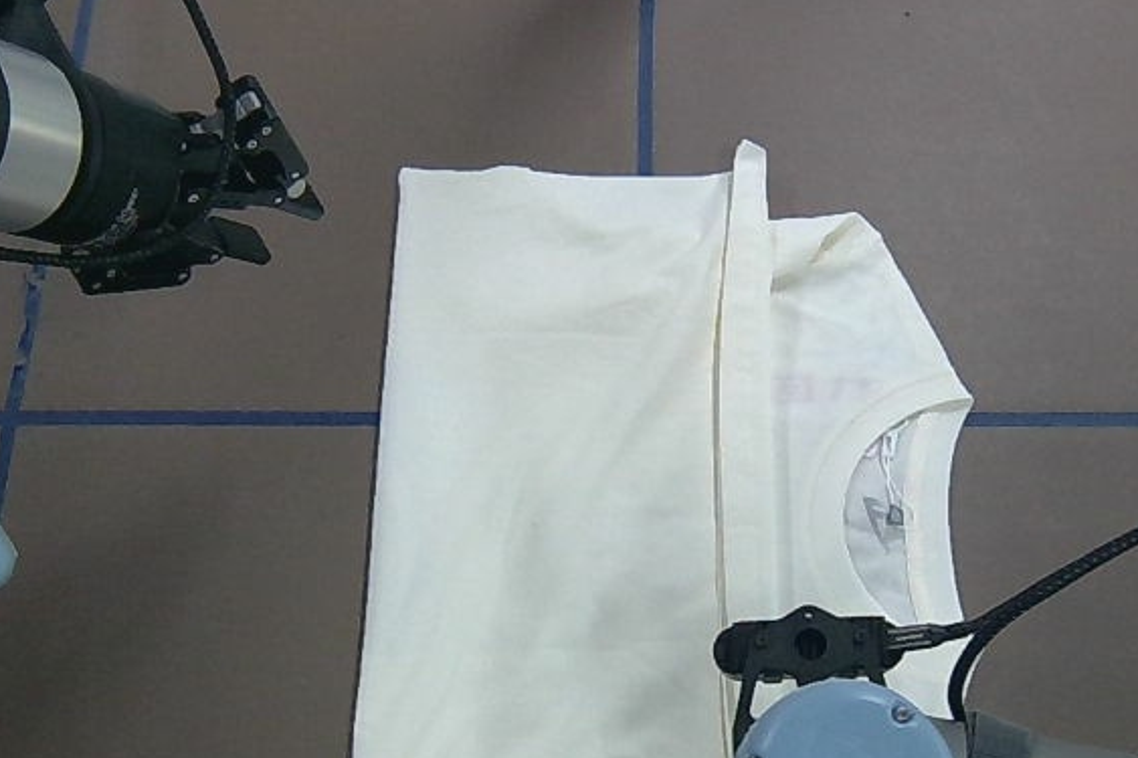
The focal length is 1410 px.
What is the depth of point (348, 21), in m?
1.016
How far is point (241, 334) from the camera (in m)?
0.922
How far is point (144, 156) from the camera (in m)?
0.610
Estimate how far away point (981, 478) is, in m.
0.890
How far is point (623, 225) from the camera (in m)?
0.945
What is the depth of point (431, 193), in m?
0.941
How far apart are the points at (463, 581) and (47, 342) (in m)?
0.328
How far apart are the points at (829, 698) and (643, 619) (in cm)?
37.0
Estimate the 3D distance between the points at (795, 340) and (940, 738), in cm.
49.1
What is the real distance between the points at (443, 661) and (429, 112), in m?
0.409
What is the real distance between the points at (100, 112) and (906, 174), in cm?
55.7
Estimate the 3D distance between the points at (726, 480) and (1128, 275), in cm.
31.2
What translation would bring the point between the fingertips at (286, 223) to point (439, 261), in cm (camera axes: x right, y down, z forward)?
5.6, -1.6, 16.0
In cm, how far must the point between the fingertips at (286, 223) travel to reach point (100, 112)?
17.4
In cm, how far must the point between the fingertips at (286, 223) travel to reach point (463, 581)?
22.4
